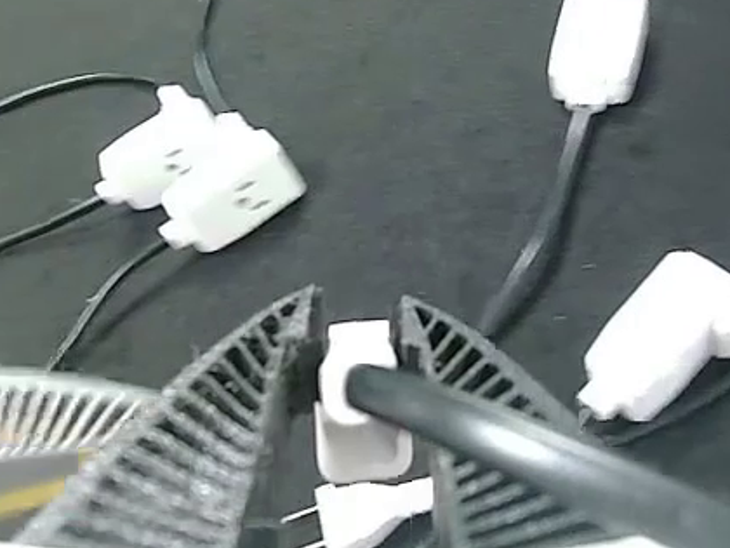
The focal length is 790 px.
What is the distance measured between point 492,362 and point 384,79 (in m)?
0.271

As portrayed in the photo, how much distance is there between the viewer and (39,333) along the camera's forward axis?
1.143 ft

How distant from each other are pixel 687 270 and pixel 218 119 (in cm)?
23.2

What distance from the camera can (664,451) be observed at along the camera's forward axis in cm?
23.9

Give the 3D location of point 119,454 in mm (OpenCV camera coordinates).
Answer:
(-28, 20, 93)

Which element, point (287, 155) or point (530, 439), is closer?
point (530, 439)

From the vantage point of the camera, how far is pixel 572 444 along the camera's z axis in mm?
88

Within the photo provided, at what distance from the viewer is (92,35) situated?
1.495ft

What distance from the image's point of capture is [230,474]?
0.300ft

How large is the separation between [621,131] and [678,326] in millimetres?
103

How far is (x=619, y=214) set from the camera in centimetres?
28.5

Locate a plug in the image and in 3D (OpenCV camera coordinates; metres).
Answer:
(360,434), at (-0.001, 0.023, 0.115)

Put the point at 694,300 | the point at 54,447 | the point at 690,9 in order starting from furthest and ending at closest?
the point at 690,9 > the point at 694,300 > the point at 54,447

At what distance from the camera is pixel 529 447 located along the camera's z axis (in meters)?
0.089

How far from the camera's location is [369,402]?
108mm

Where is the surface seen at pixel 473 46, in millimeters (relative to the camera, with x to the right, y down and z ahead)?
(50, -105, 354)

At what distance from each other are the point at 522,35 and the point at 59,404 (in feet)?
0.862

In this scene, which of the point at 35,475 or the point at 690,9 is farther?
the point at 690,9
